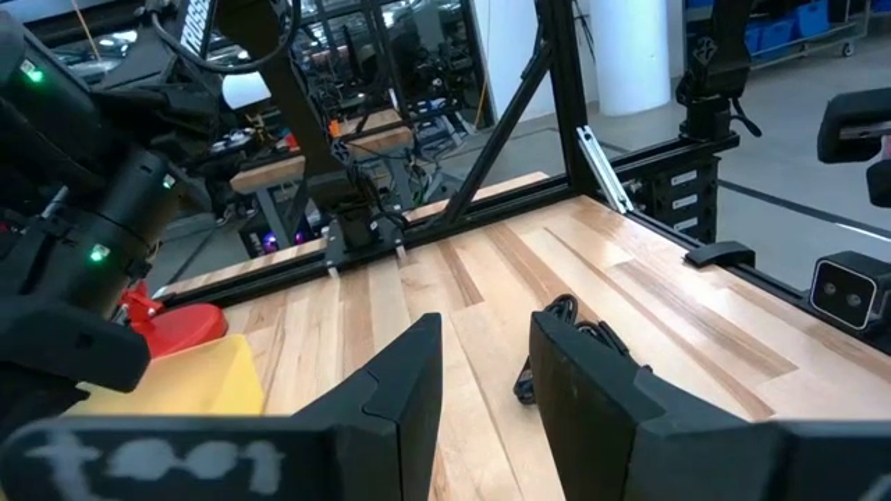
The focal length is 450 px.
**Operator check: the small black charger block @ (852, 277) left or right of TCP?**
The small black charger block @ (852, 277)? right.

**i need the depth for the small black charger block @ (852, 277)
Report lengths in meters. A rough figure will do.**
I'd say 0.33 m.

